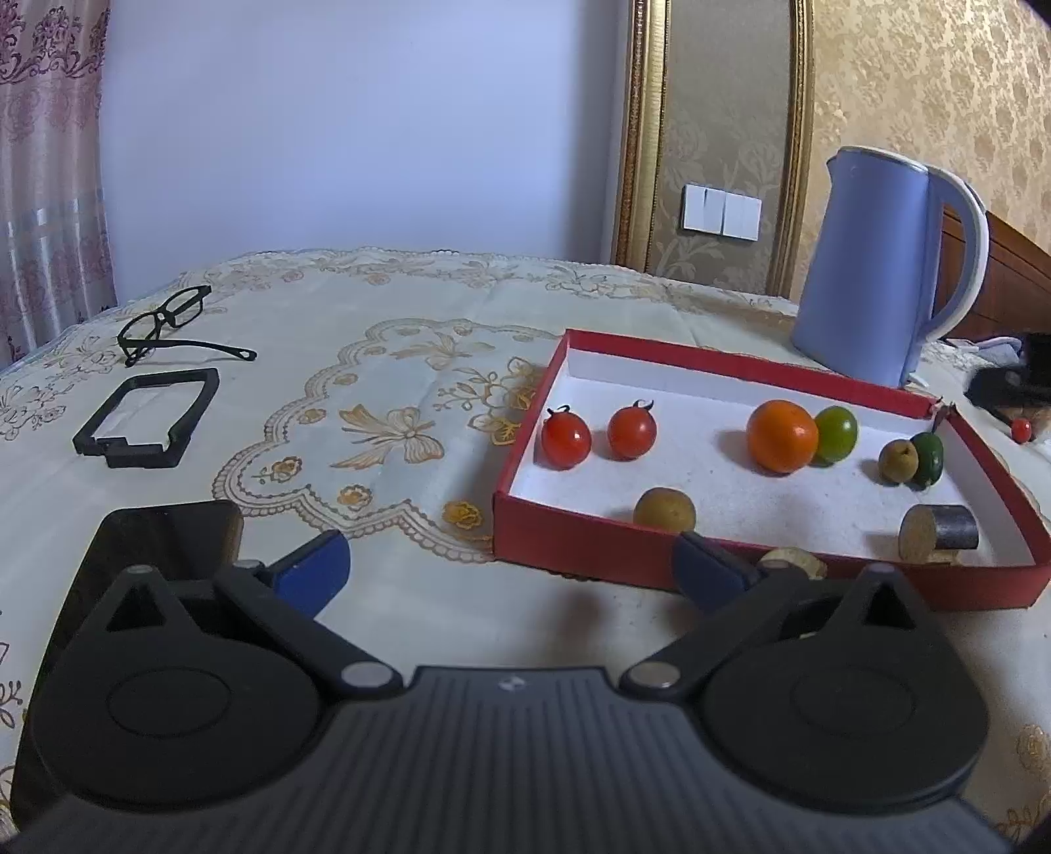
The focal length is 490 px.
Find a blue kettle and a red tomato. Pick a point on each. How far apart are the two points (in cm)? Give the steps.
Blue kettle: at (866, 303), depth: about 36.7 cm
Red tomato: at (563, 434), depth: about 23.9 cm
Difference across the image: about 33.3 cm
Depth difference = 36.7 - 23.9 = 12.8 cm
Total distance = sqrt(difference across the image^2 + depth difference^2) = sqrt(33.3^2 + 12.8^2) = 35.7 cm
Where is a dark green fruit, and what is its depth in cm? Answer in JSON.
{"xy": [928, 446], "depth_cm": 23.4}
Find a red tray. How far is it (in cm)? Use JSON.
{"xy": [567, 523], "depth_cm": 17.1}
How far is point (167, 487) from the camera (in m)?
0.21
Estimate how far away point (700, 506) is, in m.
0.22
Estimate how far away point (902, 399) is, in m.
0.29
